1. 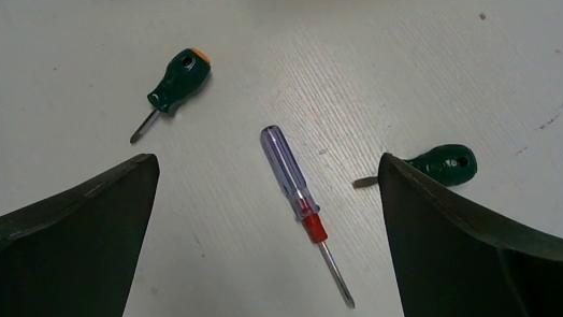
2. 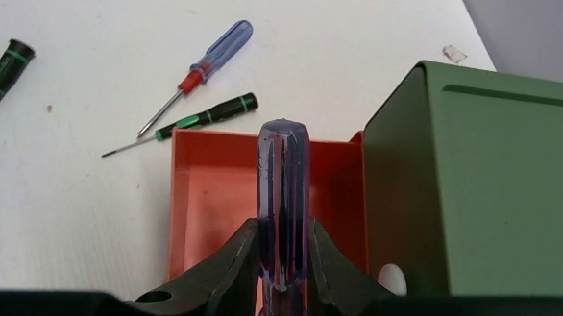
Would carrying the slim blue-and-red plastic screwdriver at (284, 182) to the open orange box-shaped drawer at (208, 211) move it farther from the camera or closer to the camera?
Farther.
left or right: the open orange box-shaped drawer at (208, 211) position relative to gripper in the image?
Left.
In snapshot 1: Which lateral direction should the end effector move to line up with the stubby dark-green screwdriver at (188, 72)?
Left.
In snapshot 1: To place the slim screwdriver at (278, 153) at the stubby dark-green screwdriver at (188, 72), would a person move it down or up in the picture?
Up.
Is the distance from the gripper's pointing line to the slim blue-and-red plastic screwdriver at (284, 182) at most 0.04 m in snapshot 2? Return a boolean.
True
